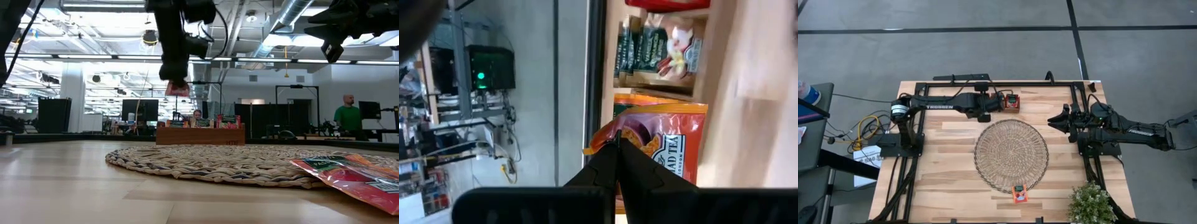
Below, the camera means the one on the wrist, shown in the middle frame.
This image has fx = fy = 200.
Could you estimate how far the red-orange packet at <664, 149> is from the camera (meters)? Leave out the unit.
=> 0.11
Could you tell me how far apart point <450, 194> and point <449, 155> really are (meters)? Leave out the unit.
=> 1.72
Which of these two is further from the camera: point <450, 194>, point <445, 87>?
=> point <450, 194>
need distance point <436, 61> to the red-orange packet at <664, 149>
(Unit: meters) Leave out the unit.
=> 2.96
Tell me: point <714, 161> or point <436, 61>, which is nearer the camera?
=> point <714, 161>
Point <540, 47> or point <484, 128>: which one is nearer the camera?
=> point <540, 47>
